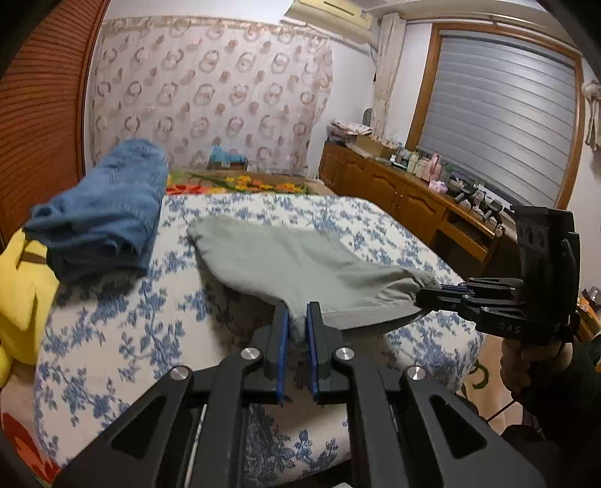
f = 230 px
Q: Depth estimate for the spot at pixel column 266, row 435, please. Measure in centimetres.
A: I'd say 14cm.
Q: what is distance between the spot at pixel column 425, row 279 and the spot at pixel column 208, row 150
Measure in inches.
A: Approximately 83in.
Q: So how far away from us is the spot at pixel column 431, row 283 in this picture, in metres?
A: Somewhere near 0.20m.
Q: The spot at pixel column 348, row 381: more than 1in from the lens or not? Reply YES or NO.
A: YES
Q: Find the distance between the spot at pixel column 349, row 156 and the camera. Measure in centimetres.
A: Roughly 197cm.
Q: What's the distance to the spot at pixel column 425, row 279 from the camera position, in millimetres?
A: Estimated at 207mm.
